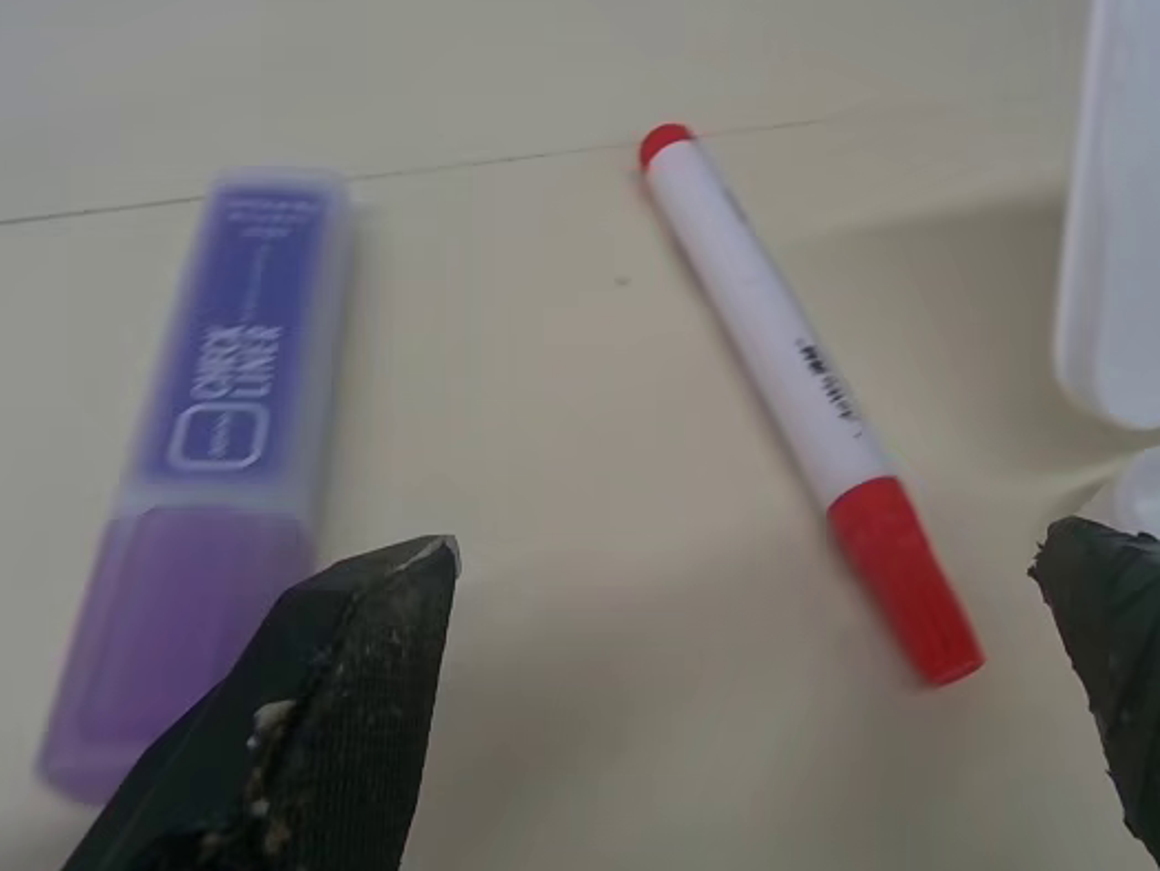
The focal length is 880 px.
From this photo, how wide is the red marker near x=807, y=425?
1.5 cm

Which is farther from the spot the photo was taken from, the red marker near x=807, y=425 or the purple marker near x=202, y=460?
the red marker

